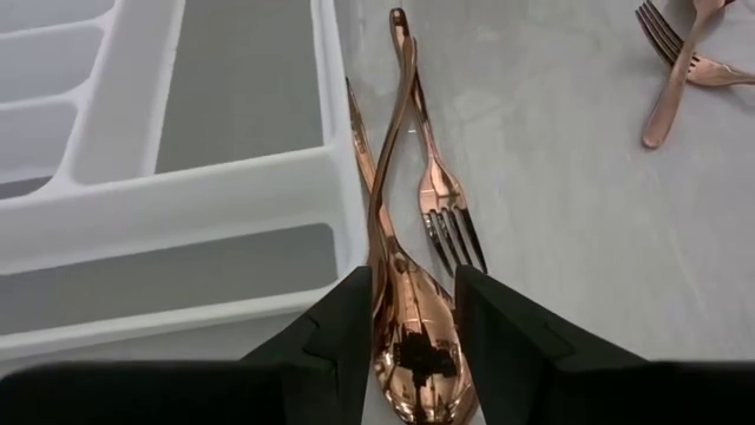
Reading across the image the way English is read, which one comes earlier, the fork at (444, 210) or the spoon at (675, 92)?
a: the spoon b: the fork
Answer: b
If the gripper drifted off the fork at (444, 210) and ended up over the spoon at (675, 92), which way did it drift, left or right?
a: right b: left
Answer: a
